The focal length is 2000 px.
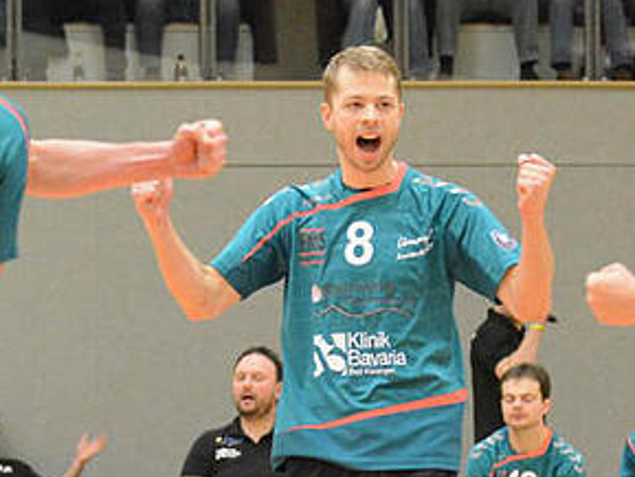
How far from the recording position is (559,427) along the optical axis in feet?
42.1

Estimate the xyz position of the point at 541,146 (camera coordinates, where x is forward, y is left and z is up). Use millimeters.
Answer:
(12813, -1437, 592)

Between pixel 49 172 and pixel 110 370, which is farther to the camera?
pixel 110 370

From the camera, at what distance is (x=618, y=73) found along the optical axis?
12.8 m

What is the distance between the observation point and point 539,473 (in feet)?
33.1

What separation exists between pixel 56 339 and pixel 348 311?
743 cm

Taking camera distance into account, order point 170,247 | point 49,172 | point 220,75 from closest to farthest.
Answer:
point 49,172 < point 170,247 < point 220,75

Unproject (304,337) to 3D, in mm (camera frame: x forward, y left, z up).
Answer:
(5619, 37, -278)

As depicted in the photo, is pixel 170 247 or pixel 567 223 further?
pixel 567 223

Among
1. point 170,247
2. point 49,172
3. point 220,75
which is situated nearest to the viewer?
point 49,172

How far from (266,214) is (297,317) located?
1.14ft

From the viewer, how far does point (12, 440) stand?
12.6 meters

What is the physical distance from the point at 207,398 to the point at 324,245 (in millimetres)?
7232

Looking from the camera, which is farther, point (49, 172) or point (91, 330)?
point (91, 330)

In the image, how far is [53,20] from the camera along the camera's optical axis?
1231cm

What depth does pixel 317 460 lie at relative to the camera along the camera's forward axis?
5.50m

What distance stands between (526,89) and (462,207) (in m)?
7.29

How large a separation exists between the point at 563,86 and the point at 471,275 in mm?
7411

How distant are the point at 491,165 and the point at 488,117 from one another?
12.2 inches

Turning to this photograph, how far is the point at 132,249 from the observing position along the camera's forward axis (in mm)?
12834

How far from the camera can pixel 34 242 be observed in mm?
12752

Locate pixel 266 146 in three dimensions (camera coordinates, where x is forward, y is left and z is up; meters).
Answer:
(12.71, 0.32, 0.59)

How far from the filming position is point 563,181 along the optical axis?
13.0 metres
